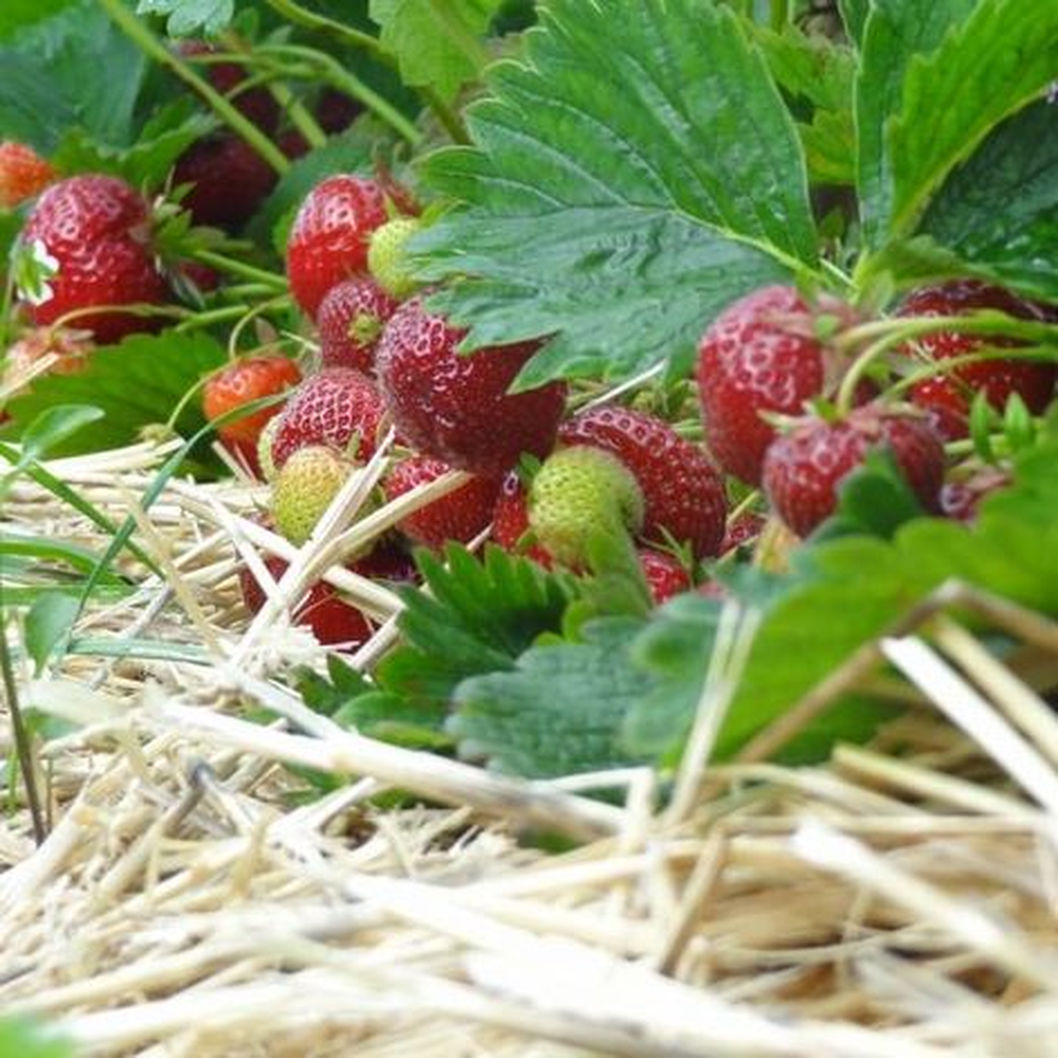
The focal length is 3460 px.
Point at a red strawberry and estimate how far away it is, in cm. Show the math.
Pixel: (756, 375)
Edges: (727, 471), (783, 288)
Apparent span = √((783 - 727)² + (471 - 288)²) = 191 px
True span ≈ 3.6 cm
Distance from the camera = focal length × true span / apparent span = 3460 × 3.6 / 191 = 65.2 cm
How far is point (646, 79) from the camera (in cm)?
76.4
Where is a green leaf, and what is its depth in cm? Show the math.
Pixel: (456, 639)
Edges: (364, 731), (534, 563)
Apparent span = √((534 - 364)² + (731 - 563)²) = 239 px
True span ≈ 4.8 cm
Distance from the camera = focal length × true span / apparent span = 3460 × 4.8 / 239 = 69.5 cm
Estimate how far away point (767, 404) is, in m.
0.647
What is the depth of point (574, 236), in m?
0.764
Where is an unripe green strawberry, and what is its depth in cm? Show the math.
Pixel: (581, 500)
Edges: (536, 534), (626, 469)
Apparent span = √((626 - 536)² + (534 - 469)²) = 111 px
True span ≈ 2.3 cm
Distance from the camera = focal length × true span / apparent span = 3460 × 2.3 / 111 = 71.7 cm
